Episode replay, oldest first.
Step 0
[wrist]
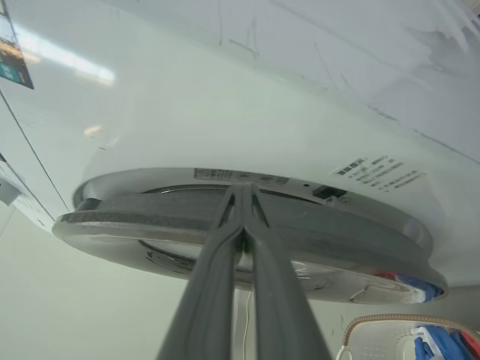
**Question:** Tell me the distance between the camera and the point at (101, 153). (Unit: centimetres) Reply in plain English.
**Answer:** 17.7 cm from the camera.

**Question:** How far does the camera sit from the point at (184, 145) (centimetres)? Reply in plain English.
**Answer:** 15.8 cm, roughly.

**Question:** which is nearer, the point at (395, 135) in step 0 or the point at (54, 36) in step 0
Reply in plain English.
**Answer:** It looks like the point at (54, 36) in step 0 is nearer.

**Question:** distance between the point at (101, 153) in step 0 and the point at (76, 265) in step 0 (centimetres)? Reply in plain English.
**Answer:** Roughly 112.6 cm.

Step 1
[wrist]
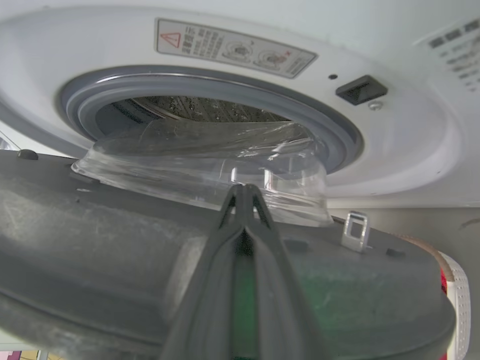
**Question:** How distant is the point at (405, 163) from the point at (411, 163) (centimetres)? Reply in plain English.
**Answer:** Best guess: 0.6 cm.

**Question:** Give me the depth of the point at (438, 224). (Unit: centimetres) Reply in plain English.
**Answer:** 50.1 cm from the camera.

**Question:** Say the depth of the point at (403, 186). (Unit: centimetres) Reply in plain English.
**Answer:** Approximately 29.8 cm.

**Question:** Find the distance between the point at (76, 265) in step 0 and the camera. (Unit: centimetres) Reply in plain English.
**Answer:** I'd estimate 104.7 cm.

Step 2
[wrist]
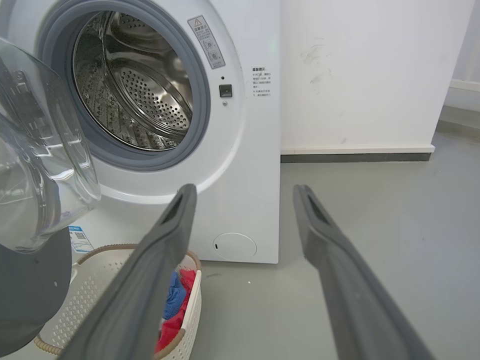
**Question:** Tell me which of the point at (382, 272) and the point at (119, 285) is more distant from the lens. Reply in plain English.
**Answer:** the point at (382, 272)

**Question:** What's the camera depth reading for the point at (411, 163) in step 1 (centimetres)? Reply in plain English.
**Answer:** 23.5 cm.

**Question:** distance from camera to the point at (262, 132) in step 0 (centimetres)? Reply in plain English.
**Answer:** 14.4 cm from the camera.

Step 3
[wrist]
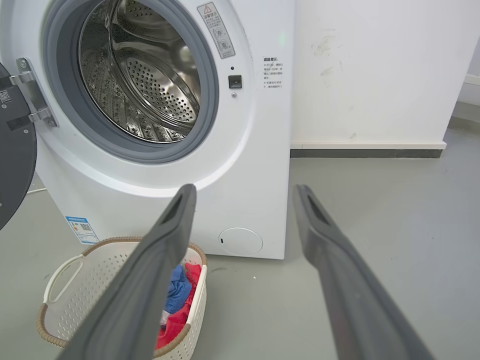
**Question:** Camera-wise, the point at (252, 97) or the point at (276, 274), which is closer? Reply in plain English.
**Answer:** The nearer one is the point at (252, 97).

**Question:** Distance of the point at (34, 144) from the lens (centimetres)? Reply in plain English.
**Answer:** Looks like 49.8 cm.

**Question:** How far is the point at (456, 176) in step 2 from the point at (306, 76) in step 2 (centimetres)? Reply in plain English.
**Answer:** Close to 71.4 cm.

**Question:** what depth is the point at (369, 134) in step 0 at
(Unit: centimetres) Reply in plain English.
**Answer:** Close to 14.1 cm.

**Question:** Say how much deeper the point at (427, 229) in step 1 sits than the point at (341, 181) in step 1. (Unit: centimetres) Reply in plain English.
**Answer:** It's 17.4 cm farther away.

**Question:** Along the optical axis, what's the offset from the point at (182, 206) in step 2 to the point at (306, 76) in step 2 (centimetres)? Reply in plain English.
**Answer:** The point at (306, 76) in step 2 is farther by 84.3 cm.

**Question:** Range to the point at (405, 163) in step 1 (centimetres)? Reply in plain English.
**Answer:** Maybe 23.9 cm.

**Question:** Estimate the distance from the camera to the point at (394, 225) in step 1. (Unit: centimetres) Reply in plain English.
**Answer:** That's 56.4 cm.

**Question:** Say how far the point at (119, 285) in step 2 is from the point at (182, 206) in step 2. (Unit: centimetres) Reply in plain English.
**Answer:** About 3.7 cm apart.

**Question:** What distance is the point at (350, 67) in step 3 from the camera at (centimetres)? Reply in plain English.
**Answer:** That's 89.3 cm.

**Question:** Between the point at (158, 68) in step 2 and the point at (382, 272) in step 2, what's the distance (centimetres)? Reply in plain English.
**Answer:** Estimated: 88.8 cm.

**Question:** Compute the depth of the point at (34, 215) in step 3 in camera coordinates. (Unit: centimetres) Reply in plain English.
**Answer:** Roughly 93.3 cm.

